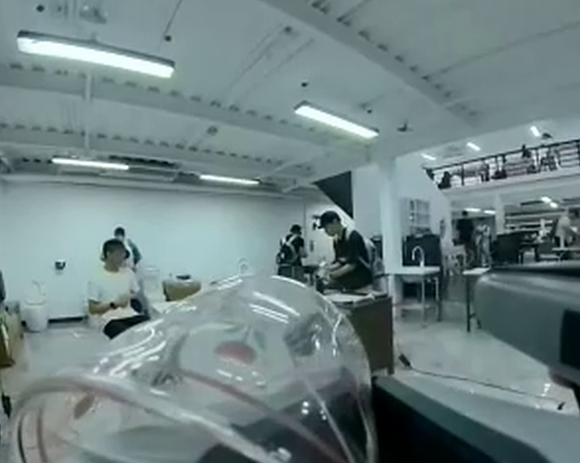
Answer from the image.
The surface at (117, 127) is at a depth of 3.54 meters.
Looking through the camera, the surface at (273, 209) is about 5.17 meters away.
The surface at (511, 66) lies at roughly 1.95 meters from the camera.
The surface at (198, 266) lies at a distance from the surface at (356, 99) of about 3.37 meters.
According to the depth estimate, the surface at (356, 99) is 2.94 meters from the camera.
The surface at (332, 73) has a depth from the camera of 2.50 meters.
